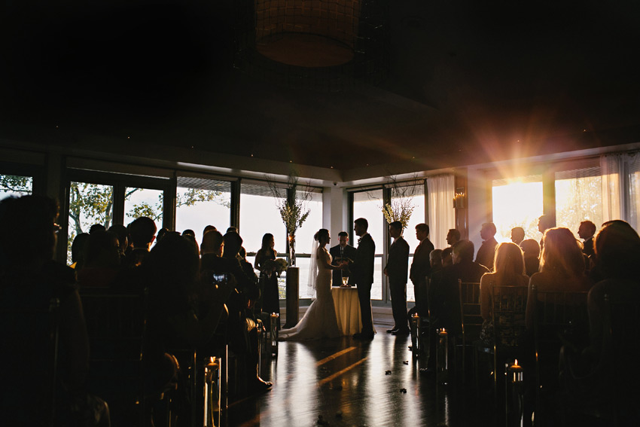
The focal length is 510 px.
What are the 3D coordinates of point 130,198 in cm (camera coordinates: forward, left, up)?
(898, 331, 26)

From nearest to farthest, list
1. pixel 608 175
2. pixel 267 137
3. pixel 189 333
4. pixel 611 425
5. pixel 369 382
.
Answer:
pixel 611 425 → pixel 189 333 → pixel 369 382 → pixel 608 175 → pixel 267 137

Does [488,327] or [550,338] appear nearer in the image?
[550,338]

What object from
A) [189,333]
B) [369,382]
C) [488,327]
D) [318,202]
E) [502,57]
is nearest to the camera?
[189,333]

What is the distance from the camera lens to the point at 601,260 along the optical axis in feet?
8.32

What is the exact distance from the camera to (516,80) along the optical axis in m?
6.67

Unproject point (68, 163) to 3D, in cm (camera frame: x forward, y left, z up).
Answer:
(824, 404, 81)

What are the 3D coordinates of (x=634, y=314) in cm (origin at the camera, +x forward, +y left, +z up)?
(225, -138, -44)

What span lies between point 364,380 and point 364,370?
481 mm

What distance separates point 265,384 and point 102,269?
205 centimetres

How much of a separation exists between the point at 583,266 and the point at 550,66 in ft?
13.0

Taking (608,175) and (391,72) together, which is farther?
(608,175)

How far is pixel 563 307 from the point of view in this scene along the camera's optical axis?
2828 mm

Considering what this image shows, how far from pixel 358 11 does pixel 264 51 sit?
78 cm

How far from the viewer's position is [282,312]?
36.2ft

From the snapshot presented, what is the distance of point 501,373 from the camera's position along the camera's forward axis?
12.5ft

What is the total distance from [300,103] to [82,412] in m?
6.45

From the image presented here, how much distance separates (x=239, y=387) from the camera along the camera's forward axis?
174 inches

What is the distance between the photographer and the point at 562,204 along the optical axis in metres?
8.70

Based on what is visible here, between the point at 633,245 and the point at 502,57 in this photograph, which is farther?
the point at 502,57

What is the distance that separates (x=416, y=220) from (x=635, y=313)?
28.6ft

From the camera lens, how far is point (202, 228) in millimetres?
10039

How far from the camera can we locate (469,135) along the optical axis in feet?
29.8
